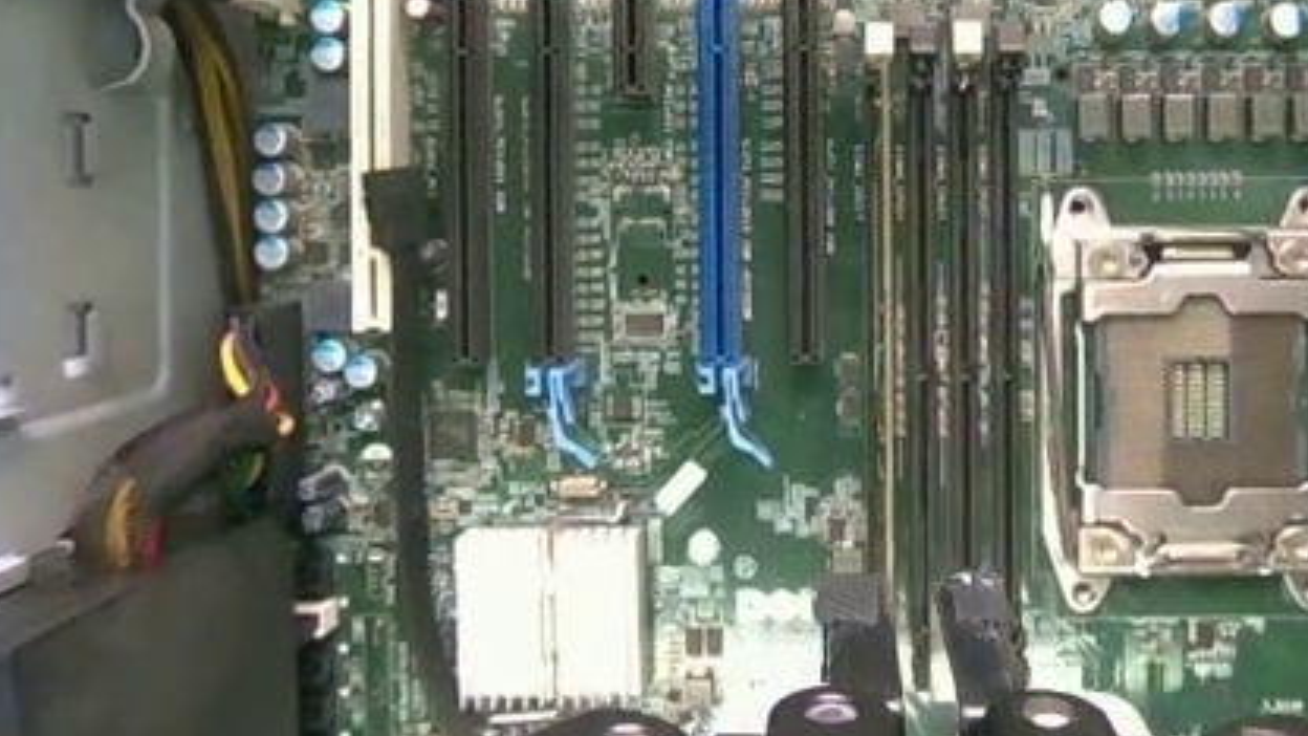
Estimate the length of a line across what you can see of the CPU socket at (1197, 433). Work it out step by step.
Real size ~ 8.4 cm
Endpoints: (1197, 228), (1197, 574)
Size in the image = 574 - 228 = 346 px
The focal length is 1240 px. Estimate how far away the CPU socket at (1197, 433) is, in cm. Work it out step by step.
Depth = focal length * real size / size in the image = 1240 * 8.4 / 346 = 30.1 cm
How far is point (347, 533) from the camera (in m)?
0.31
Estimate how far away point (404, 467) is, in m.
0.30
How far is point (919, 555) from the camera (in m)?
0.30
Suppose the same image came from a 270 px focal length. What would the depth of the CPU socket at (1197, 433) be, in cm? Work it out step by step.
Depth = focal length * real size / size in the image = 270 * 8.4 / 346 = 6.6 cm
